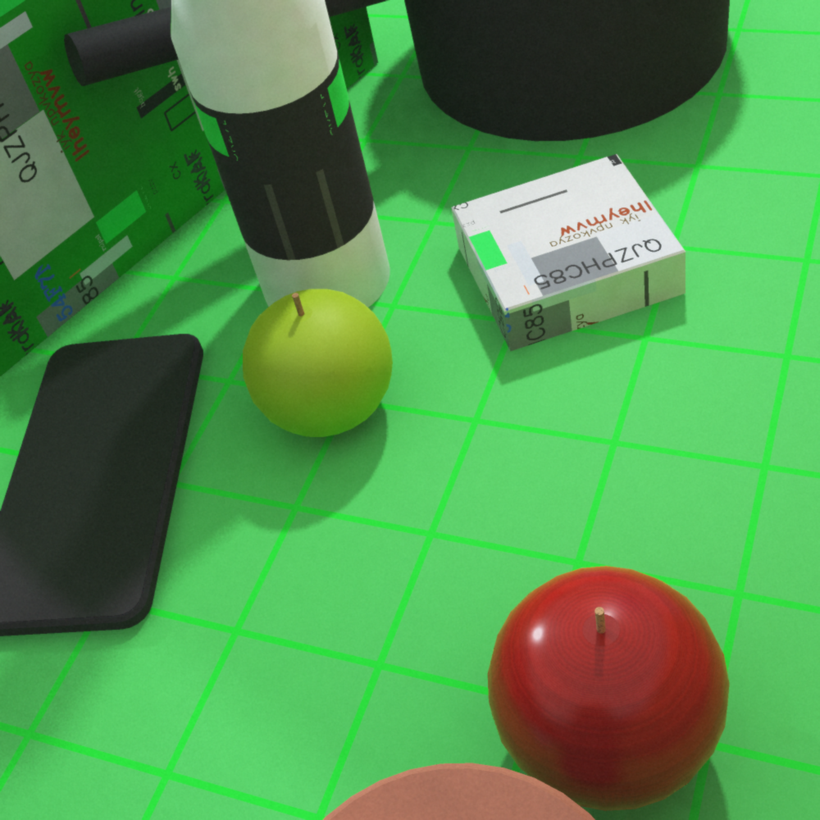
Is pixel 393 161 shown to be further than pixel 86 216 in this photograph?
Yes

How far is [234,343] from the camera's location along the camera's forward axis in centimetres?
53.9

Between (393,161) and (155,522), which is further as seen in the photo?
(393,161)

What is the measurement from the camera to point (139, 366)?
0.53m

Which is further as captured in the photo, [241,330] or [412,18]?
[412,18]

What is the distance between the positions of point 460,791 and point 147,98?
1.340 feet

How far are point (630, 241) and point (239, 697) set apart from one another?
0.800ft

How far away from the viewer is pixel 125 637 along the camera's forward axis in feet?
1.46

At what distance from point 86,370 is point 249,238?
0.10 meters

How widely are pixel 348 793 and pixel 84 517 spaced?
0.16 metres

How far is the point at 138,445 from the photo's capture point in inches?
19.55

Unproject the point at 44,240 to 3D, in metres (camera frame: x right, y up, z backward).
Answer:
(-0.165, 0.076, -0.539)

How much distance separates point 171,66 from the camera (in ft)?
1.82

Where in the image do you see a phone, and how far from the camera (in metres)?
(96, 485), 0.486 metres

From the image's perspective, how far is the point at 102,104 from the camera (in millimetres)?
533

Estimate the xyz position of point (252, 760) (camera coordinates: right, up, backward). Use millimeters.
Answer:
(-53, -119, -404)

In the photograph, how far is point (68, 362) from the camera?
53.7cm

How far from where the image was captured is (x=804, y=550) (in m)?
0.42
